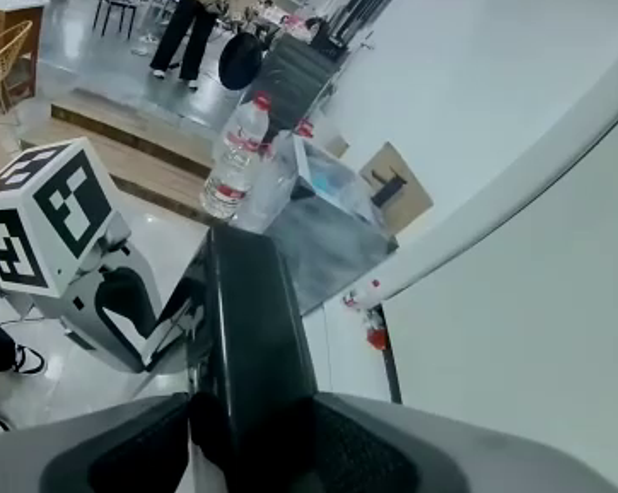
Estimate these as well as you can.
I want to know how far the spot at pixel 424,306 is from the camera.
(a) 214.7 centimeters (b) 115.3 centimeters
b
Distance of the spot at pixel 101,393 from the lens?
(a) 68.4 centimeters (b) 42.3 centimeters
a
Checking: how far is the spot at pixel 313,304 from my camera right now?
(a) 95.9 centimeters (b) 67.2 centimeters (c) 136.8 centimeters
c
Please report the distance between the lens and the spot at pixel 120,290.
(a) 32.6 centimeters (b) 11.6 centimeters (c) 19.5 centimeters
c
Determine whether the spot at pixel 277,195 is positioned farther from the camera than the spot at pixel 185,229.
(a) No (b) Yes
a
How far is the spot at pixel 367,377 from where the picture was taken?
(a) 55.3 centimeters (b) 113.3 centimeters
b
